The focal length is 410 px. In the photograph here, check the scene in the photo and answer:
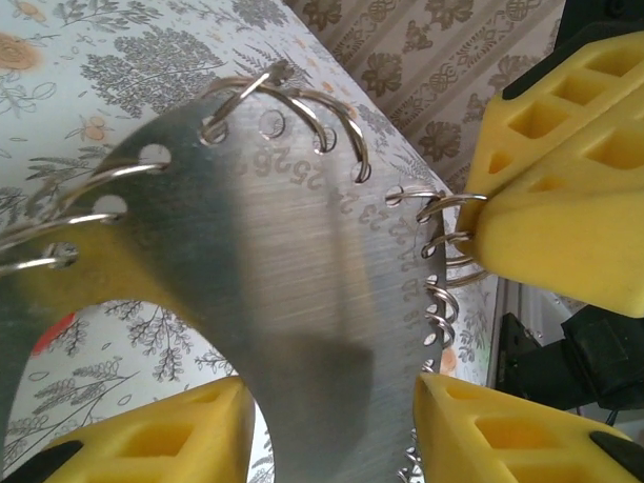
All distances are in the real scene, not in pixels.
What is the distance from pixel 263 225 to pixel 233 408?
0.035 metres

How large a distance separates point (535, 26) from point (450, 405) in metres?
0.625

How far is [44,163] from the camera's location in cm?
22.7

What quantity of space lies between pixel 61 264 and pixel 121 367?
14.9 centimetres

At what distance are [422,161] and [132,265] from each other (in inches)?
23.12

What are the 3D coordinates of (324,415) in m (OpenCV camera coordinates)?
(0.001, 0.040, 0.095)

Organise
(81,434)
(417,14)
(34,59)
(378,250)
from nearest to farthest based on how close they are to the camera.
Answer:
1. (81,434)
2. (378,250)
3. (34,59)
4. (417,14)

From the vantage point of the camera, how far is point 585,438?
0.062 m

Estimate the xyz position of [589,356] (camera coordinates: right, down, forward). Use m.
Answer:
(0.235, 0.101, 0.354)

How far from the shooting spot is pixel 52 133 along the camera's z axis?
24.0cm

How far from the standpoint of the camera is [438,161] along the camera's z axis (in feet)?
2.209

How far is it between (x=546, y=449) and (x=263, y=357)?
5.3cm

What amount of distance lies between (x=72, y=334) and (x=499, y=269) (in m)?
0.190

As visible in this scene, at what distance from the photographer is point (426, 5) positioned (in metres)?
0.584

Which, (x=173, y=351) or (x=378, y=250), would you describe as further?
(x=173, y=351)

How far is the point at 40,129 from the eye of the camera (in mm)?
236

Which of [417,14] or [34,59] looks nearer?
[34,59]

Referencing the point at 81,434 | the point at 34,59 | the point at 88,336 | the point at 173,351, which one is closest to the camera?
the point at 81,434

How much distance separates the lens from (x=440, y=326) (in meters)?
0.099

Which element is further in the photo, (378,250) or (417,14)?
(417,14)

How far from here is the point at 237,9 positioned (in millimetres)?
485

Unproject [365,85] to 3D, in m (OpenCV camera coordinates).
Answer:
(0.072, -0.255, 0.670)

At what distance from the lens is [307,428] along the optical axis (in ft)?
0.311
